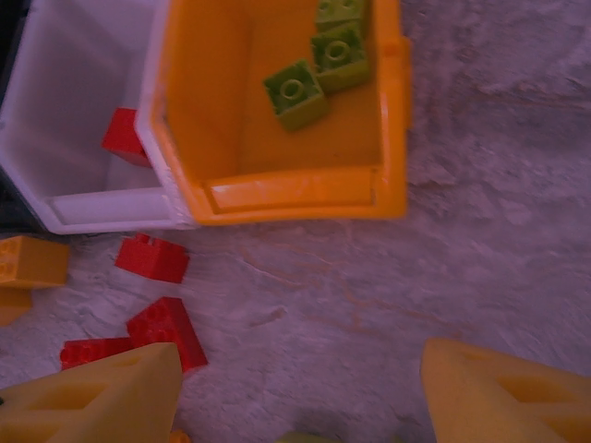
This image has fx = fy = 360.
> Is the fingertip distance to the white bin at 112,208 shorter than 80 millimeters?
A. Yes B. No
B
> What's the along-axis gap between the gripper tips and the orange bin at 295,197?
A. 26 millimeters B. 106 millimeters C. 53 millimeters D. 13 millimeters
B
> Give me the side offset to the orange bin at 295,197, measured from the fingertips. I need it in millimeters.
Left by 1 millimeter
